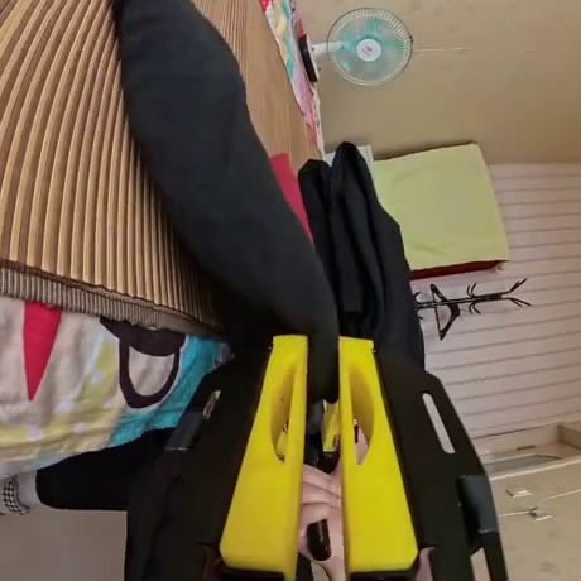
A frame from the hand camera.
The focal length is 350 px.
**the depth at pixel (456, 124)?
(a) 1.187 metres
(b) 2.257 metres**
b

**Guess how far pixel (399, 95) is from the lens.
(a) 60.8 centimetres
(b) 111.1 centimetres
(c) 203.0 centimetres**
c

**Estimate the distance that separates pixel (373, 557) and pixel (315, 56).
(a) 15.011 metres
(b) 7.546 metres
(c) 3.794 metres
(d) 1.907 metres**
d

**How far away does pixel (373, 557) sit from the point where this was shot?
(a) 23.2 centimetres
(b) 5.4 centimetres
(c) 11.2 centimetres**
b

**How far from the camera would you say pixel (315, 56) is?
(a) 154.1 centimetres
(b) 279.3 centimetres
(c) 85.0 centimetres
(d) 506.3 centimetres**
a

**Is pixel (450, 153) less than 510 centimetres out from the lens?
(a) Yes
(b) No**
a

